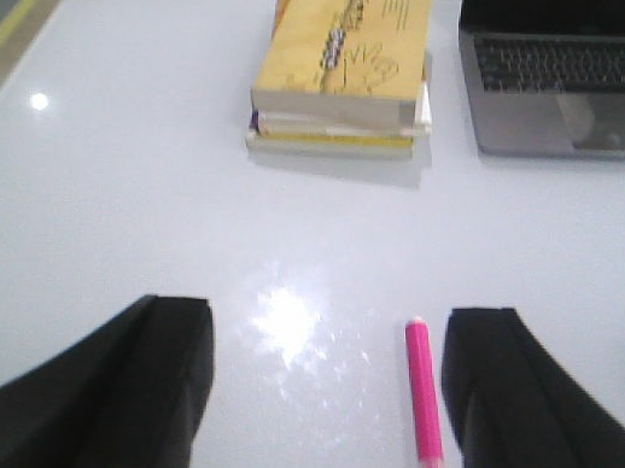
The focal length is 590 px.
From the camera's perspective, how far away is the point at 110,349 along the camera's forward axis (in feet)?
0.307

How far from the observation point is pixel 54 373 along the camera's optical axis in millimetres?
86

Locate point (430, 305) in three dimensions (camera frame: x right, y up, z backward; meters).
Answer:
(0.087, -0.053, -0.438)

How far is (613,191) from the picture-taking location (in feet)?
1.664

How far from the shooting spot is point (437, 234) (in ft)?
1.573

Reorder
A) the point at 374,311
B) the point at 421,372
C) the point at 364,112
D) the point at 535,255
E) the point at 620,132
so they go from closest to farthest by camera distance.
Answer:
the point at 421,372 → the point at 374,311 → the point at 535,255 → the point at 364,112 → the point at 620,132

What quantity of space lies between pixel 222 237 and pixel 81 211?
0.121 metres

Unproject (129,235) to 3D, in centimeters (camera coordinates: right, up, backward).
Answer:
(-14.7, -0.1, -48.3)

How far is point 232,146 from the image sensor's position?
0.550 meters

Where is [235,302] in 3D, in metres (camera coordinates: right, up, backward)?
(-0.056, -0.050, -0.442)

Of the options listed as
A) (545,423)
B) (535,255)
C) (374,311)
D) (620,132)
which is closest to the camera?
(545,423)

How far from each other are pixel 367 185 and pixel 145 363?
43.1 centimetres

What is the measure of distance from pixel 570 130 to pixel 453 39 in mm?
190

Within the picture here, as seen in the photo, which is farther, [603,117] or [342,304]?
[603,117]

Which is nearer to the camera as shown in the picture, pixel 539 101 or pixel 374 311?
pixel 374 311

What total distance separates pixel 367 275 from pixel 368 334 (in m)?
0.051

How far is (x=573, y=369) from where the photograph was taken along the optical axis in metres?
0.404

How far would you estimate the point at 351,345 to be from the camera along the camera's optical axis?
0.418 metres

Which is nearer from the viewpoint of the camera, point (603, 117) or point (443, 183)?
point (443, 183)

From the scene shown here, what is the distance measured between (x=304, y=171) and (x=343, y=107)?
0.218ft

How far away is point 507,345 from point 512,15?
633mm

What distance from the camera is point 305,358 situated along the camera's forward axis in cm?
41.3

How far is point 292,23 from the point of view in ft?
1.874
